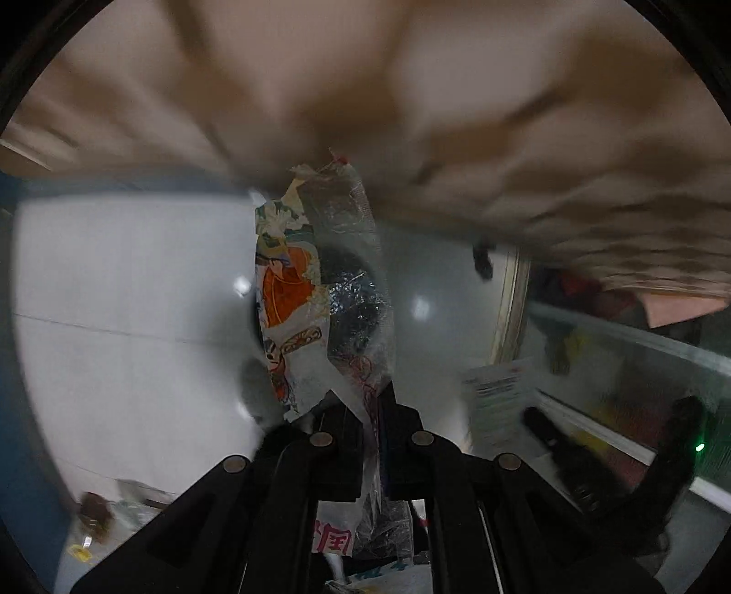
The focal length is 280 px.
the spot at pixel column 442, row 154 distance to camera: 12.8 cm
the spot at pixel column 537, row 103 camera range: 6.7 cm
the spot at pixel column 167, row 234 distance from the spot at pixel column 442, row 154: 66.2 cm
